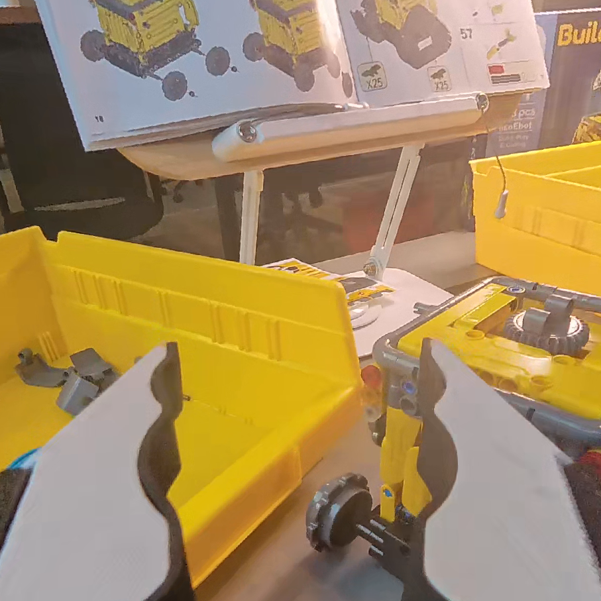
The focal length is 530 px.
Operator: Depth-wise, the spot at pixel <544, 211> or the spot at pixel <94, 570>: which comes first?
Robot: The spot at pixel <94, 570> is the nearer one.
Operator: checking depth order, the spot at pixel <205, 99> or the spot at pixel <99, 330> nearer the camera?
Robot: It looks like the spot at pixel <205, 99> is nearer.
Operator: Please tell me the depth of the spot at pixel <248, 277> as seen from the camera.
Robot: 31.2 cm or so.
